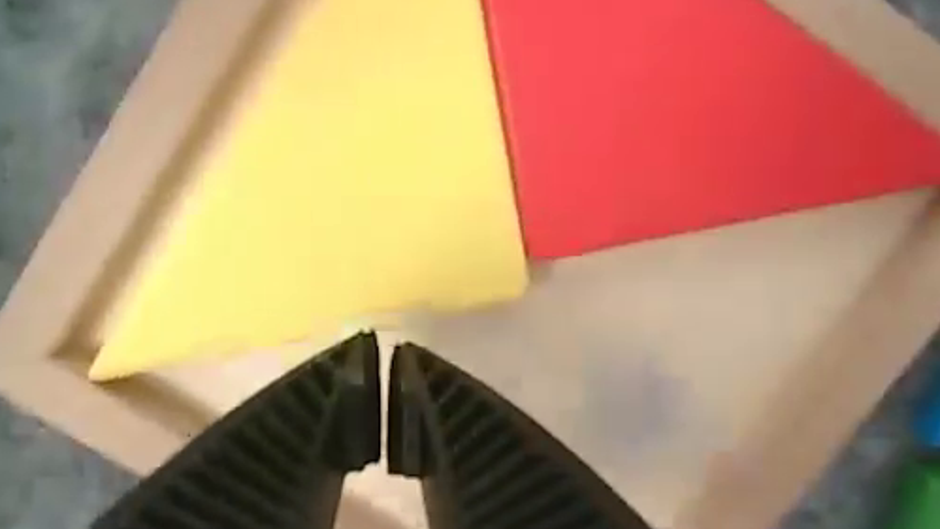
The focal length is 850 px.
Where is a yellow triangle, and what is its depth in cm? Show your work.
Pixel: (353, 198)
Edge pixels: (260, 91), (524, 259)
Size in the image = √((524 − 260)² + (259 − 91)²) = 313 px
True size ≈ 4.8 cm
Depth = focal length × true size / size in the image = 850 × 4.8 / 313 = 13.0 cm
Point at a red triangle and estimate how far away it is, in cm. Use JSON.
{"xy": [671, 108], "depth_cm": 12.6}
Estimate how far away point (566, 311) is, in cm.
14.0
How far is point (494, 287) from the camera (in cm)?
13.3
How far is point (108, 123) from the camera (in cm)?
13.4
